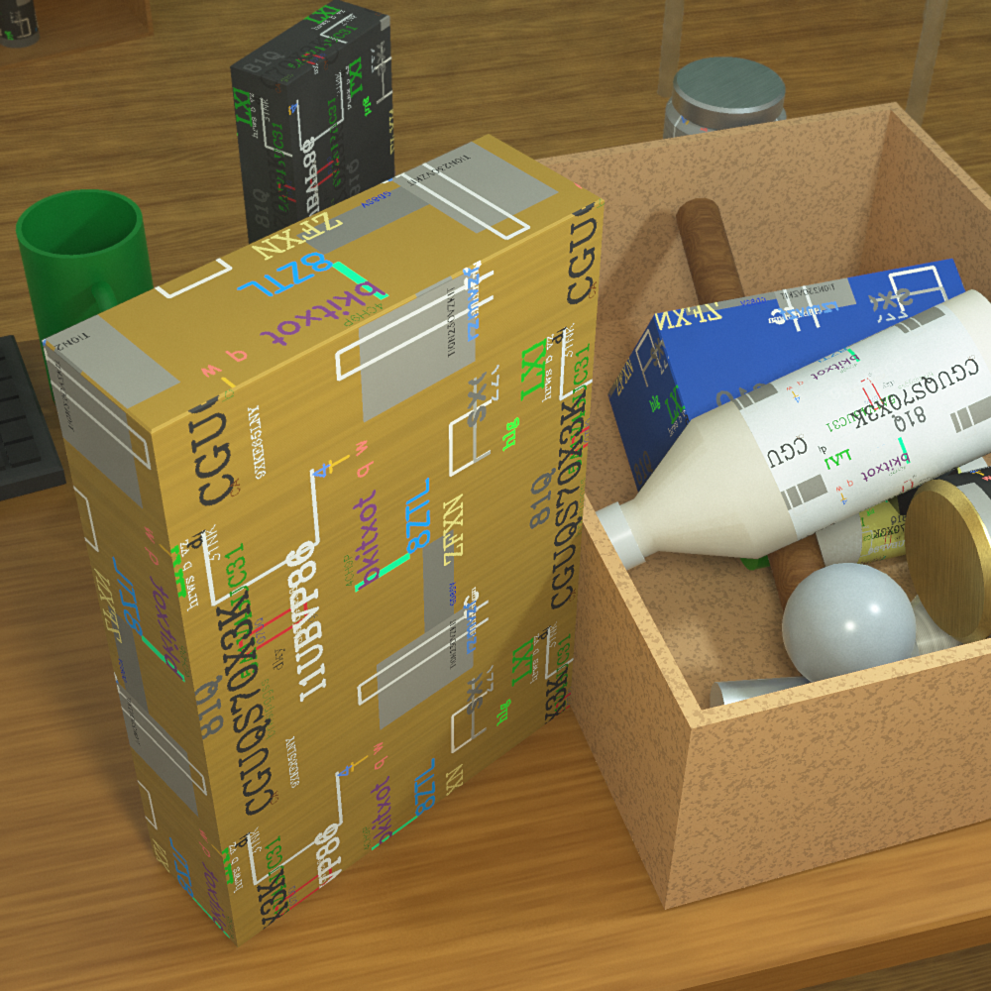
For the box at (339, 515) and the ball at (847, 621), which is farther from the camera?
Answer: The ball.
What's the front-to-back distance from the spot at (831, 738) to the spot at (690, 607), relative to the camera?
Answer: 6.8 inches.
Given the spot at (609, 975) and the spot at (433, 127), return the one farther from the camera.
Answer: The spot at (433, 127).
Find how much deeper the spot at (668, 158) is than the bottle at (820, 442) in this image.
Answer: 9.1 inches.
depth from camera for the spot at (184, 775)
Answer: 24.5 inches.
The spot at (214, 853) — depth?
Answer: 25.3 inches.
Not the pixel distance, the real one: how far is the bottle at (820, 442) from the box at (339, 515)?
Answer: 9.1 inches.
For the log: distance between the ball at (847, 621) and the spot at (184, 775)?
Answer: 10.9 inches.
